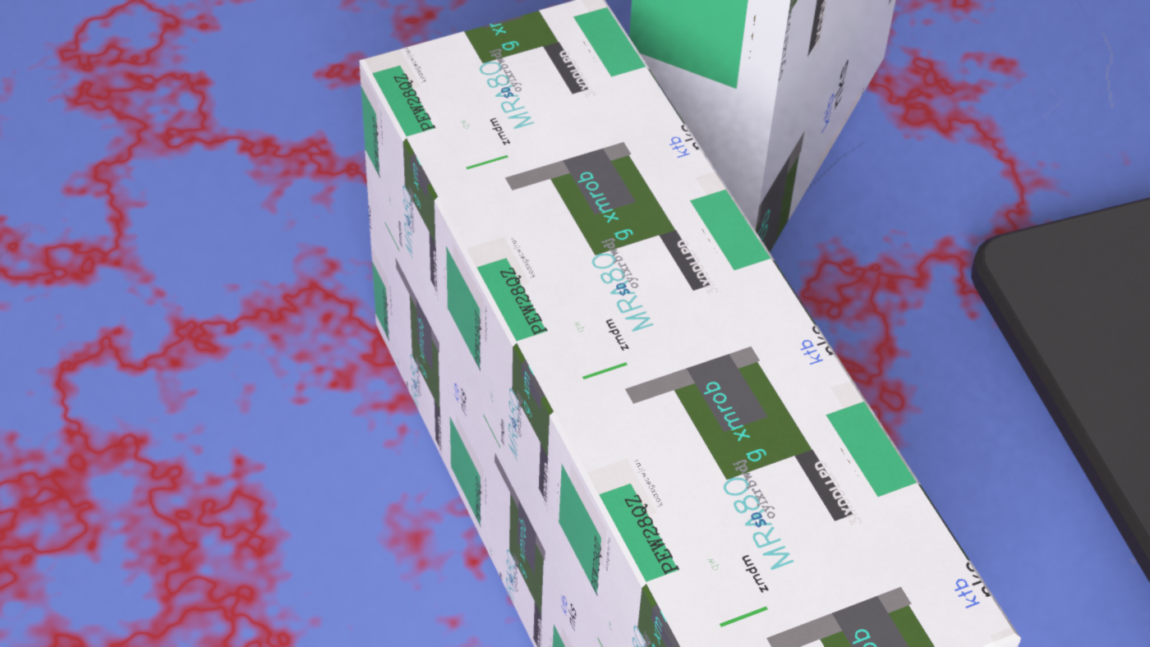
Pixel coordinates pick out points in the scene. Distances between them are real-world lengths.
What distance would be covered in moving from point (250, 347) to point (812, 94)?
5.60 inches

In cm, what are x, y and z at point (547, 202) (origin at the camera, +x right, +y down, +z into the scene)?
(-0.5, -2.3, 40.4)

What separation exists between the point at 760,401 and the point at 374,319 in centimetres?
14.5

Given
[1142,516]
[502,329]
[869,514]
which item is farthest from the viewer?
[1142,516]

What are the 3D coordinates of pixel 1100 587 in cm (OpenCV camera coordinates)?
(11.3, 5.7, 45.6)

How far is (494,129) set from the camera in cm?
41.6

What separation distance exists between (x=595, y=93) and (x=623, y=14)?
146 millimetres

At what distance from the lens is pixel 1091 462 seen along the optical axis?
0.47 m

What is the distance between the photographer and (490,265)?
1.291ft

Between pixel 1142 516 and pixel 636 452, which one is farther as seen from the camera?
pixel 1142 516

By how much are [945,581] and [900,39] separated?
0.24 m

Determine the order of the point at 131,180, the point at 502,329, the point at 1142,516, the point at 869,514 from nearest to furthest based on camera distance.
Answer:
the point at 869,514 < the point at 502,329 < the point at 1142,516 < the point at 131,180

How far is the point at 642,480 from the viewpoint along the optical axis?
1.195ft

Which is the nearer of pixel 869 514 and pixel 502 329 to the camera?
pixel 869 514

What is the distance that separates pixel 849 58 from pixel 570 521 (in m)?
0.18

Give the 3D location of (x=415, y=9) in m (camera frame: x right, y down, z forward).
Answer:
(-0.042, -0.083, 0.562)

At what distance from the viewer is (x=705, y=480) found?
0.36 meters

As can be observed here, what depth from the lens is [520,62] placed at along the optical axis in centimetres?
42.7

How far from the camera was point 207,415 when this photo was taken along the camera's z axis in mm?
476

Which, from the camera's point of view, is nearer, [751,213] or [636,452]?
[636,452]

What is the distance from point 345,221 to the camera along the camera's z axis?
51.4cm

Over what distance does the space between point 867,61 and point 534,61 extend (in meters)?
0.14

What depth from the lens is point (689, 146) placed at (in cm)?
41.4
